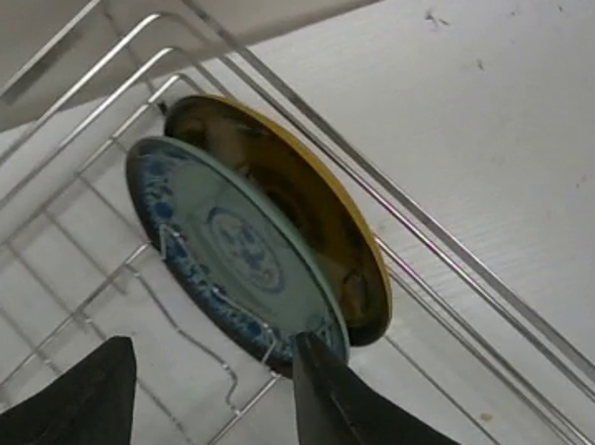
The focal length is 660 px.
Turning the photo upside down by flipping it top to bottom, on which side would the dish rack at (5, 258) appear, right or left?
left
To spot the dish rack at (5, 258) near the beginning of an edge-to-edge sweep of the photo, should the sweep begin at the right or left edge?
left
